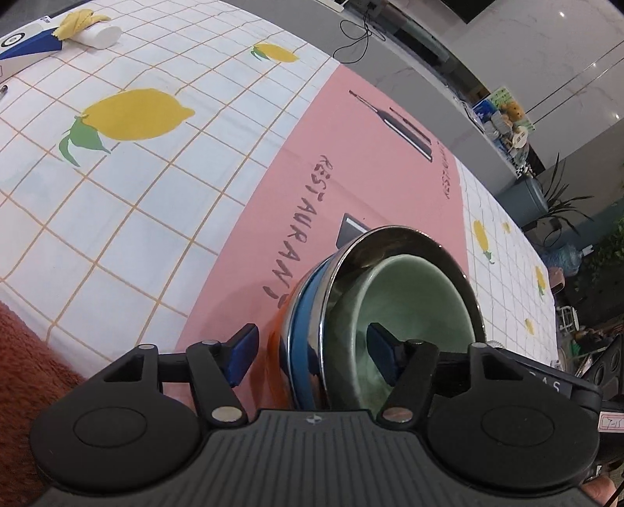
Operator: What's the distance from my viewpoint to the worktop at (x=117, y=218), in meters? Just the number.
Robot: 0.159
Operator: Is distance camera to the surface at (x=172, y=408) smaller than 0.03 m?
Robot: Nope
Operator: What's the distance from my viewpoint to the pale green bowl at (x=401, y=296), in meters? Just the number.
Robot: 0.161
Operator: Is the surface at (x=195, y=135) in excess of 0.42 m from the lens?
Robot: Nope
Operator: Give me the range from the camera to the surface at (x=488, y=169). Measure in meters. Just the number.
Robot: 1.428
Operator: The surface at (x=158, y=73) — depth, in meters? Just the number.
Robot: 0.219
